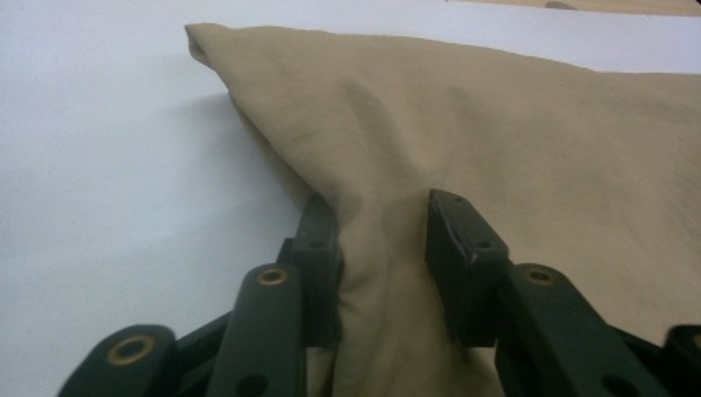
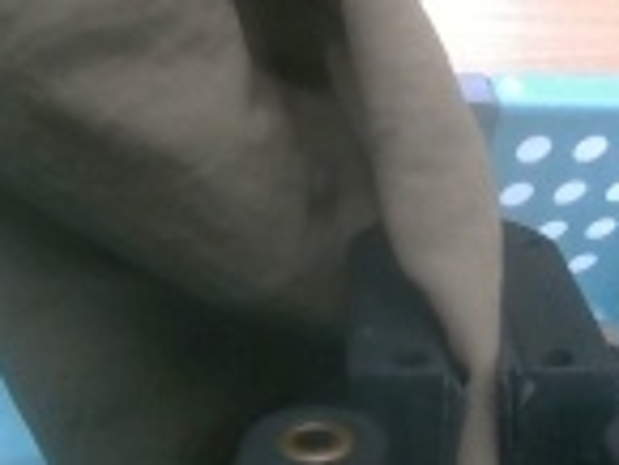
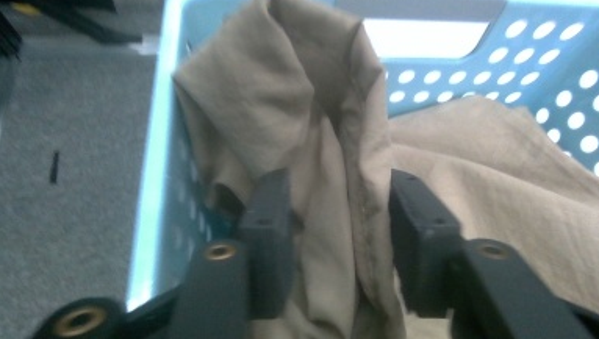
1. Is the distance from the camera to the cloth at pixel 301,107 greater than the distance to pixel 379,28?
No.
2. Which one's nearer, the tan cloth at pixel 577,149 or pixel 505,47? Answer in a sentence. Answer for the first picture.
Of pixel 505,47 and the tan cloth at pixel 577,149, the one nearer the lens is the tan cloth at pixel 577,149.
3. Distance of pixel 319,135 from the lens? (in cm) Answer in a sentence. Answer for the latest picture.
The distance from the camera to pixel 319,135 is 10.9 centimeters.
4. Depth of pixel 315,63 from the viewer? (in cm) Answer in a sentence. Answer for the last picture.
By my estimate, pixel 315,63 is 10.0 centimeters from the camera.
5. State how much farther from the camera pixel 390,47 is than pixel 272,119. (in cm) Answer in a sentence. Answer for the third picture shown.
Compared with pixel 272,119, pixel 390,47 is farther from the lens by 7.2 centimeters.
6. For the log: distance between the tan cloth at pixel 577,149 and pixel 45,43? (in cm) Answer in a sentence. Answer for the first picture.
Between the tan cloth at pixel 577,149 and pixel 45,43, the distance is 17.5 centimeters.
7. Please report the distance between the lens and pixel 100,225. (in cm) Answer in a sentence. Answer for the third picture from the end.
Pixel 100,225 appears at a camera distance of 9.7 centimeters.
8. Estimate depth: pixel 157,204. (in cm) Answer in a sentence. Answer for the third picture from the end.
Pixel 157,204 sits 10.4 centimeters from the camera.
